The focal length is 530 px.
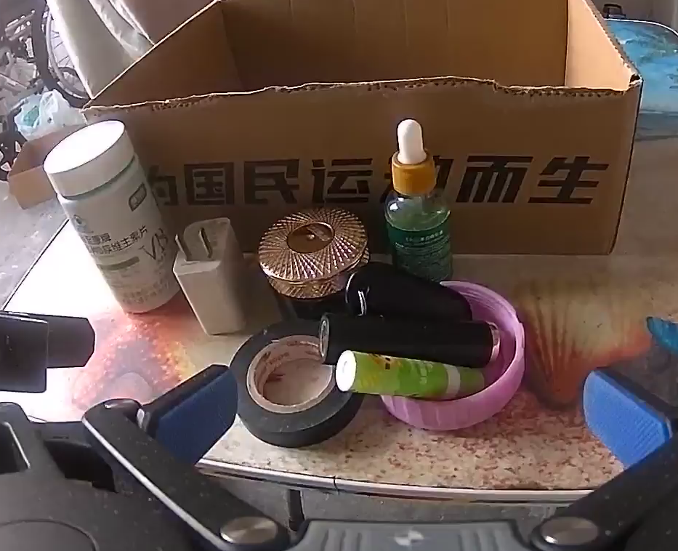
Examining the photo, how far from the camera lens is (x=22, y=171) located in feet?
4.819

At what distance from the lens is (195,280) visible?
28.0 centimetres

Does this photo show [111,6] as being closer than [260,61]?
No

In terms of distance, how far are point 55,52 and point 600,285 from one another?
1914 millimetres

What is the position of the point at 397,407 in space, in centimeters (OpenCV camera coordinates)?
(2.5, 5.9, 23.7)

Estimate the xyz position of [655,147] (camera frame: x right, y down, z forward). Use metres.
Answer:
(0.247, -0.099, 0.369)

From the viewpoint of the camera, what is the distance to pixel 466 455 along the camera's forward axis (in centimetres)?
22.8

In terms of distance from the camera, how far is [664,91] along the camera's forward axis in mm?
431

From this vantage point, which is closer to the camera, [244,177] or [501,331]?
[501,331]

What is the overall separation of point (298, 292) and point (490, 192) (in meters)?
0.114

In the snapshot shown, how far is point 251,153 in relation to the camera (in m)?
0.294

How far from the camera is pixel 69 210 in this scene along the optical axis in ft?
0.923

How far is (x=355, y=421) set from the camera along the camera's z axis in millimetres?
252

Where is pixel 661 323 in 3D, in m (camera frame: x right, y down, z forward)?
(0.171, 0.028, 0.254)

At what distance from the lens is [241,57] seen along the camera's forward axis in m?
0.480

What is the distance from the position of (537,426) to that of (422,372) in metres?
0.063

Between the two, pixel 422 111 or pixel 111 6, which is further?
pixel 111 6

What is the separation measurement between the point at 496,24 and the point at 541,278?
24.3 cm

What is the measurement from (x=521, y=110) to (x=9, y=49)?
1876mm

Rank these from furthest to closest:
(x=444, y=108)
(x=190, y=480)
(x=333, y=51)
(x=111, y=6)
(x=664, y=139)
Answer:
(x=111, y=6) → (x=333, y=51) → (x=664, y=139) → (x=444, y=108) → (x=190, y=480)

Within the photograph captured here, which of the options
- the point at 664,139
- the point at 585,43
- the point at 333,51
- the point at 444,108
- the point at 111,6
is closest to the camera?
the point at 444,108

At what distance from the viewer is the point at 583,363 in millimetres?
248

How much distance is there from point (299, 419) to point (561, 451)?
119mm
